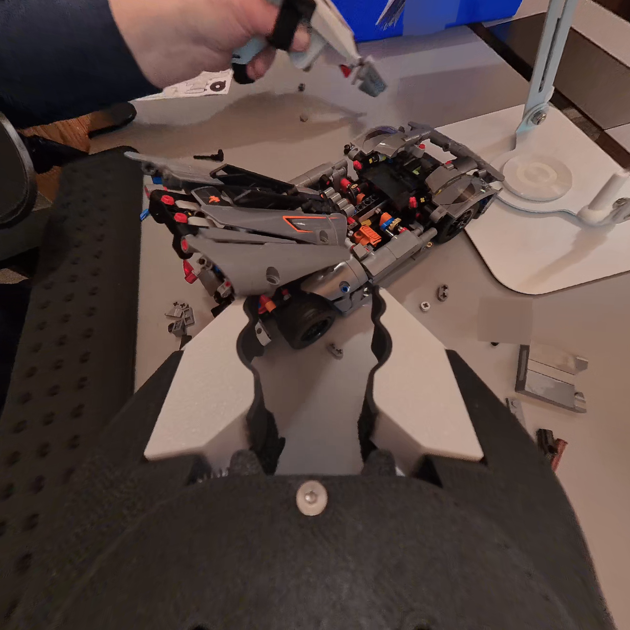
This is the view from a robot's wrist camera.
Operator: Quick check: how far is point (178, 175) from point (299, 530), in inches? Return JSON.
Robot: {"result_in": 6.2}
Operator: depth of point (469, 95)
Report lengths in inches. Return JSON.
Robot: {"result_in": 13.1}
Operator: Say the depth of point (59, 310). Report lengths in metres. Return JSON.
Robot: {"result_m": 0.241}
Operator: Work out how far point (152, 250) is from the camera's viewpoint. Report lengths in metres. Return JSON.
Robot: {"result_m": 0.286}
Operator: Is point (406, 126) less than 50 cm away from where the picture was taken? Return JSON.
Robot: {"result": true}
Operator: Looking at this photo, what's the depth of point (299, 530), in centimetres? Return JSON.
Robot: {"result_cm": 4.5}
